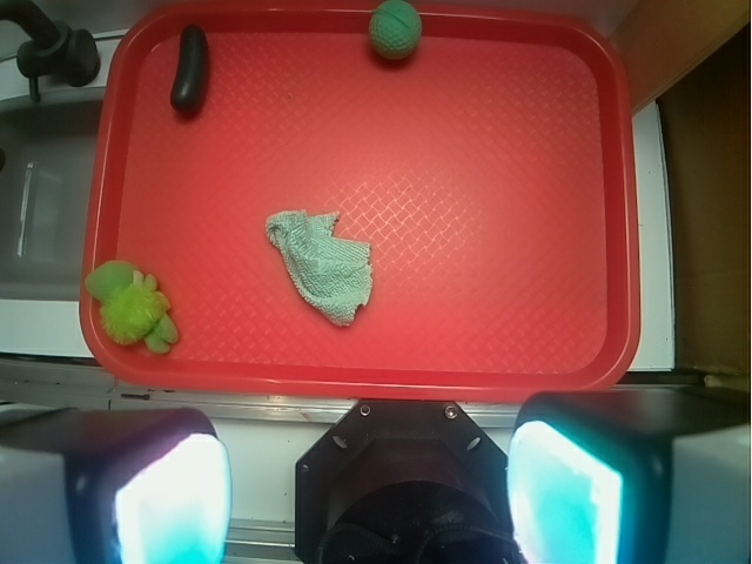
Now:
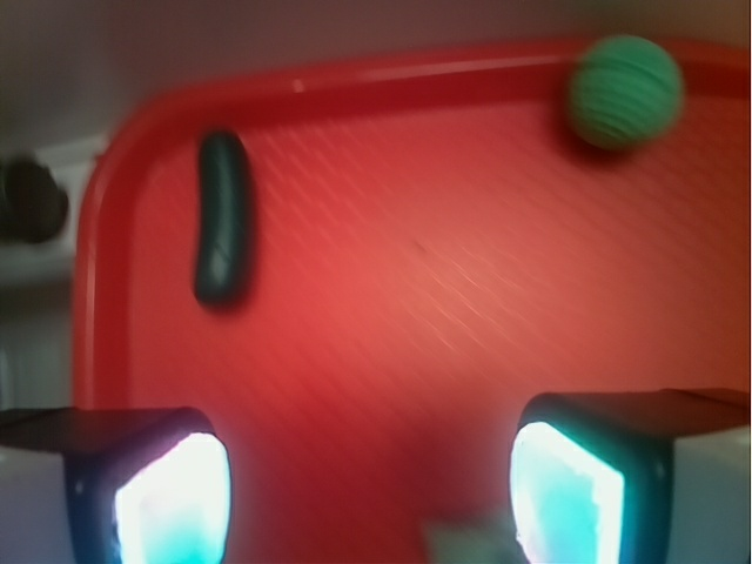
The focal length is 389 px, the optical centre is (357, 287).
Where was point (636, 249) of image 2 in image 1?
[397, 110]
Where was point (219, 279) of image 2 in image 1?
[185, 96]
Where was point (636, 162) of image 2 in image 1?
[407, 69]
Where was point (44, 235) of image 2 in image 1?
[85, 79]
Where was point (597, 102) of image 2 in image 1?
[378, 32]
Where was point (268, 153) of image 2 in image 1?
[219, 44]
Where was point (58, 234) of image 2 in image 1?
[92, 81]
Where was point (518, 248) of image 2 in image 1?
[339, 104]
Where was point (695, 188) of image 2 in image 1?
[436, 85]
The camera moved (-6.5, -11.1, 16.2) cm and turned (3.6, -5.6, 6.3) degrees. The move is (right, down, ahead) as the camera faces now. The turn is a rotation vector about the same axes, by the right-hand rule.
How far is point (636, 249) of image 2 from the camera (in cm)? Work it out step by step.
Same point in image 1: (397, 110)
Lens distortion: too large to triangulate
Depth by eye: about 15.0 cm
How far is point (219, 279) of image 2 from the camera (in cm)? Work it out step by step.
Same point in image 1: (185, 96)
Lens distortion: small
Without the rotation = (185, 96) rotated by (-3.6, 5.6, -6.3) degrees = (215, 149)
Parallax in y = 149 - 279 = -130 px
Pixels from centre = 149 - 287 = -138 px
Depth = (focal length * move down - pixels from centre * move ahead) / parallax = (389 * (-11.1) - (-138) * 16.2) / (-130) = (-4317.9 - (-2235.6)) / (-130) = -2082.3 / (-130) = 16.0 cm
